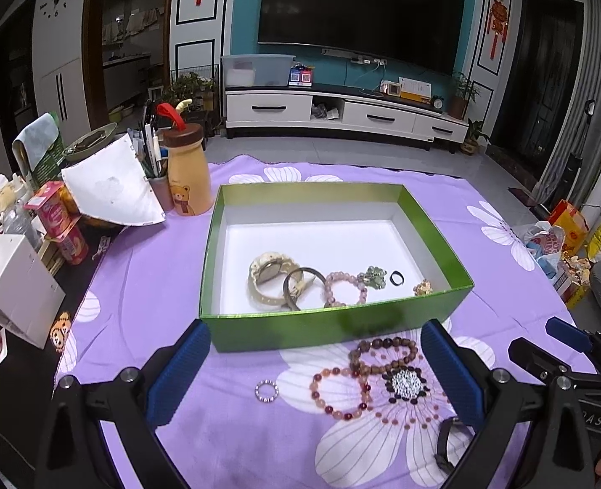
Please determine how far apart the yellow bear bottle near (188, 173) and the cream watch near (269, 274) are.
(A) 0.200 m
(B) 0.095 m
(A) 0.200 m

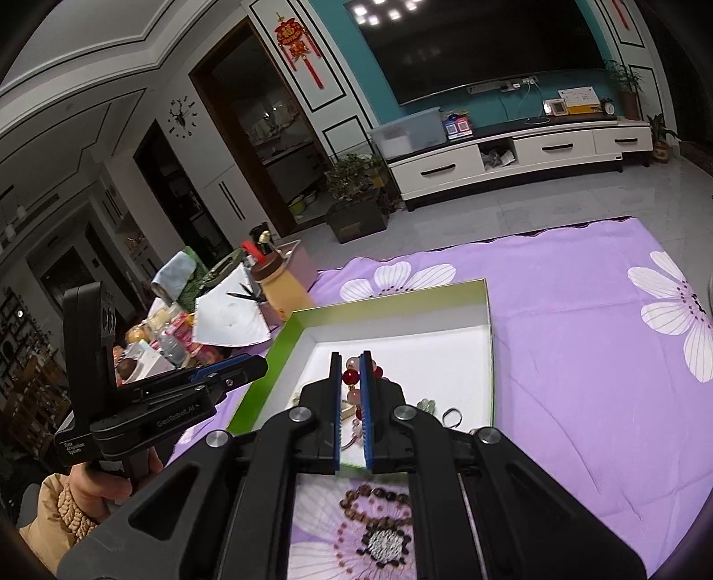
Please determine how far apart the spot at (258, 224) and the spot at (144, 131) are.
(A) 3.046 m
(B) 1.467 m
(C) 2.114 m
(C) 2.114 m

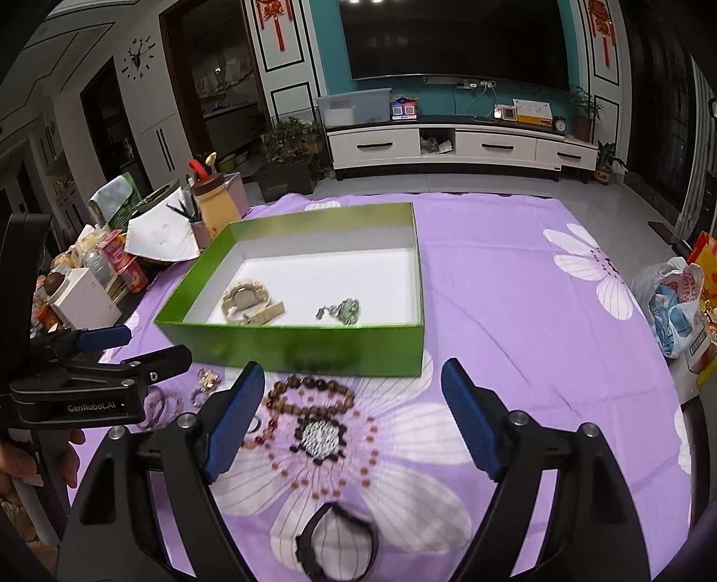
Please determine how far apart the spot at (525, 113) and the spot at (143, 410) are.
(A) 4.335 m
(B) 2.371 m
(B) 2.371 m

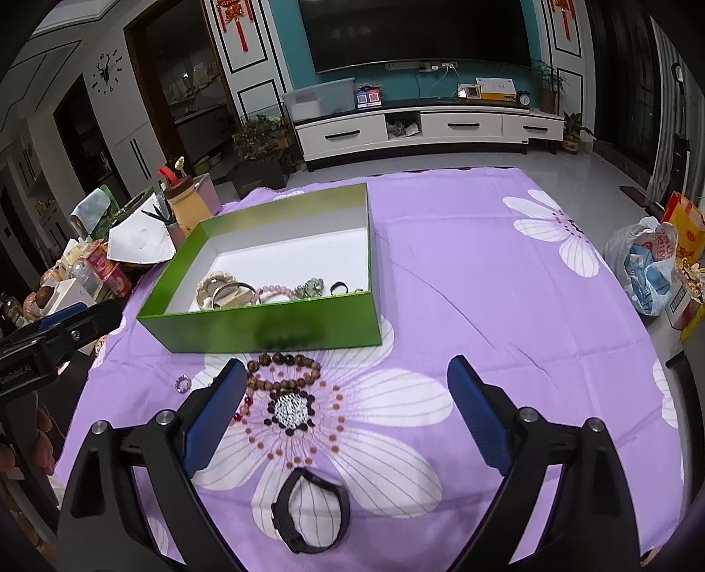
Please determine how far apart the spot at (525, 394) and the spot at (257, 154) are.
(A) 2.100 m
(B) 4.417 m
(A) 2.100 m

